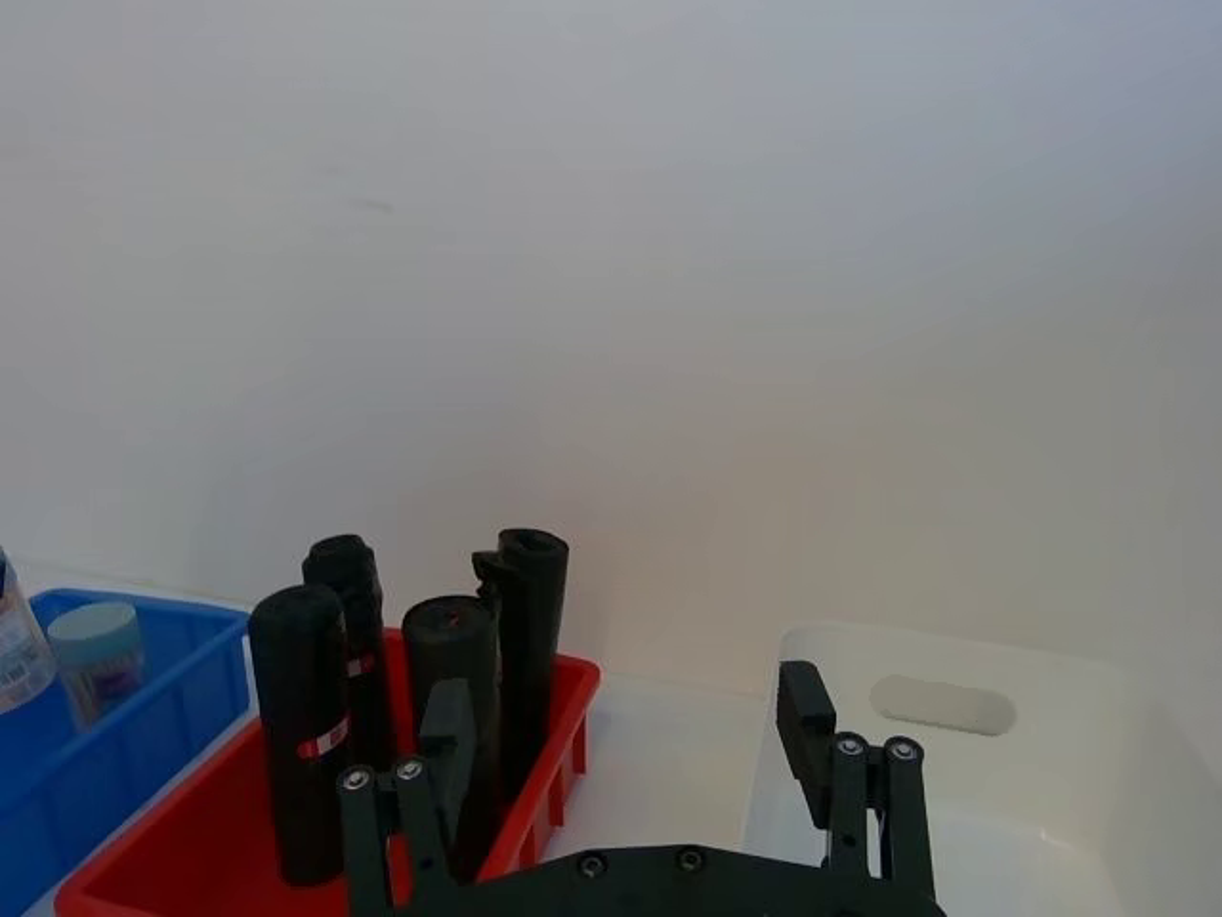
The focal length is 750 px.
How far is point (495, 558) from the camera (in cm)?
43.4
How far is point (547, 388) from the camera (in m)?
0.544
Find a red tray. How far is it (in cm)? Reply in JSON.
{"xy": [197, 858], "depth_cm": 38.0}
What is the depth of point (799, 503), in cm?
51.7
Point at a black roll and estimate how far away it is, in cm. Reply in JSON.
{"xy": [294, 625], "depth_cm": 35.5}
